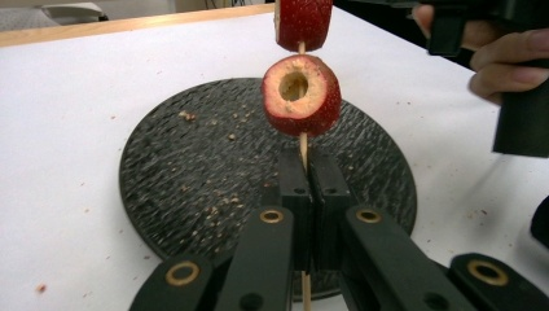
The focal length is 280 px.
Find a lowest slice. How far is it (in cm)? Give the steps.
Pixel: (299, 95)
Endpoints: (263, 95), (341, 95)
Span in the image = 341 − 263 = 78 px
Real span ≈ 2.7 cm
Depth = focal length × real span / span in the image = 280 × 2.7 / 78 = 9.7 cm
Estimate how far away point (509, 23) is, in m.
0.145
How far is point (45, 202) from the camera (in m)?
0.179
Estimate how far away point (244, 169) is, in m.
0.210
